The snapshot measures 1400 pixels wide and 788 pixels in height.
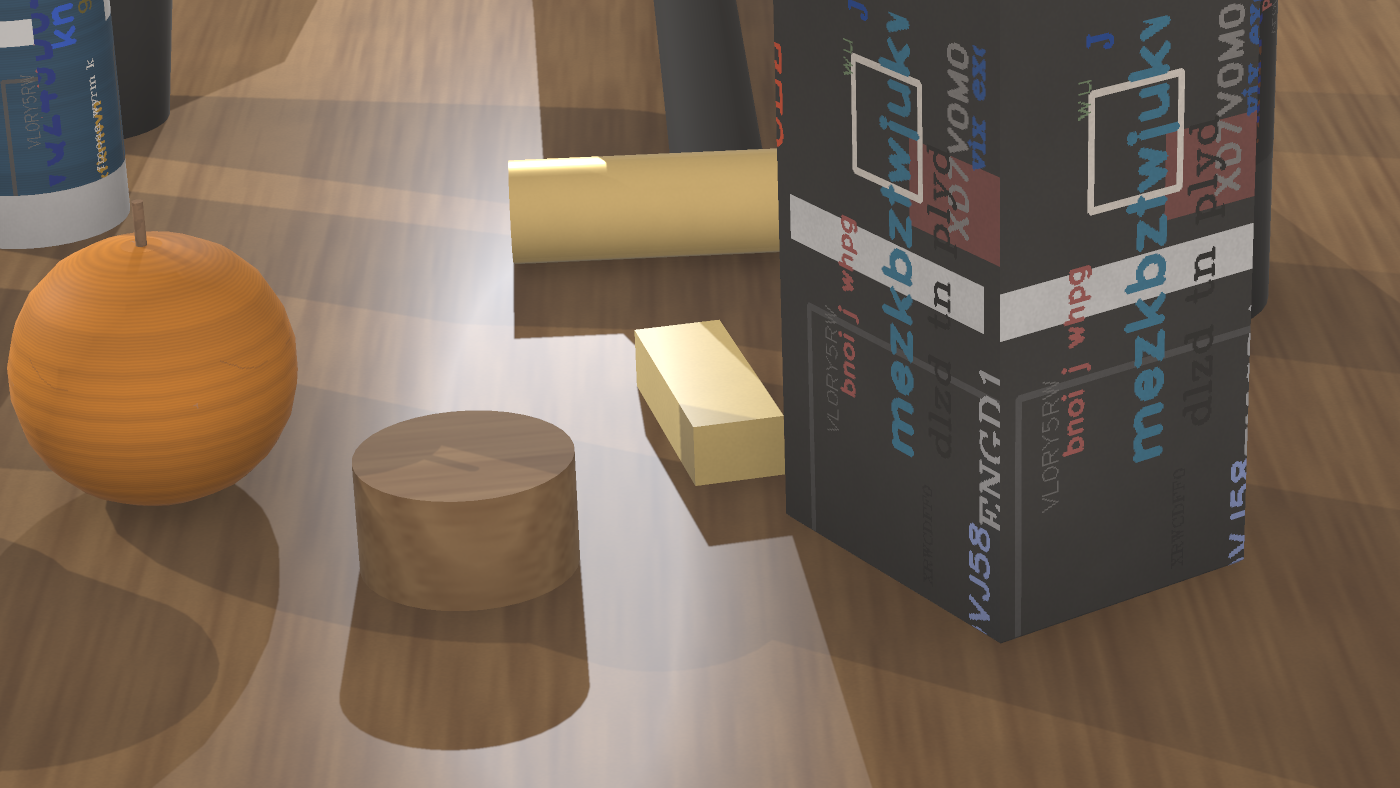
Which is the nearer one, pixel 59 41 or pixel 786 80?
pixel 786 80

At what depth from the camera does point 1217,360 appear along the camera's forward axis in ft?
2.42

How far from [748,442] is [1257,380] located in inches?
5.10

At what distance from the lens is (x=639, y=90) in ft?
3.49

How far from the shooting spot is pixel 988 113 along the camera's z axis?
2.257 ft

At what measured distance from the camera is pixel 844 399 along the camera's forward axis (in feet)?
2.48

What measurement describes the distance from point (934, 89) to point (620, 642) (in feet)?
0.43

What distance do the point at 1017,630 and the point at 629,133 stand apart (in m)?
0.33

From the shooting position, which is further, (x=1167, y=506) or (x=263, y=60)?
(x=263, y=60)

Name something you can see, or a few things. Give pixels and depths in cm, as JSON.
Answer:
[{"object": "cylinder", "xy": [466, 510], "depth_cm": 74.3}]

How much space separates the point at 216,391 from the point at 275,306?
0.095 ft

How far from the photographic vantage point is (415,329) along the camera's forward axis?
0.90m

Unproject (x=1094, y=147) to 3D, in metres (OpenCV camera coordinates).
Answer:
(0.077, -0.048, 0.701)

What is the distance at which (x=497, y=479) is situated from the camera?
751 mm

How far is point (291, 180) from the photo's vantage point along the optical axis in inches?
39.41

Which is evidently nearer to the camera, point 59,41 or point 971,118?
point 971,118

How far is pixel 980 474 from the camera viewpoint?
72.0 centimetres

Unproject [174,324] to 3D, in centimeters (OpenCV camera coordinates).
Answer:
(-11.3, -1.5, 77.3)
